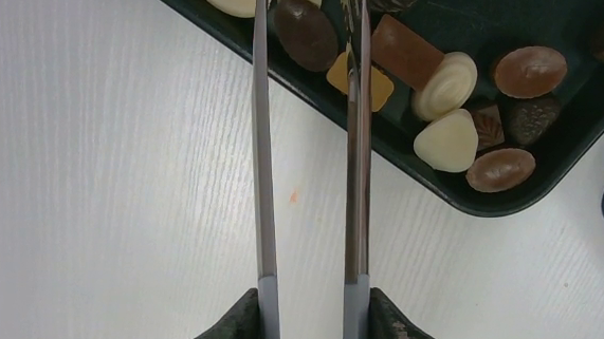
Euclidean distance, fingertips → the black rectangular tray at (480, 19)?
Options: 25.7 centimetres | 17.3 centimetres | 11.6 centimetres
17.3 centimetres
Going 20 centimetres along the direction the fingers point: short of the chocolate at (306, 33) still?
Options: No | Yes
No
How far should the hand move laterally to line up with the chocolate at (306, 33)? Measure in centimetres.
left: 0.4 centimetres
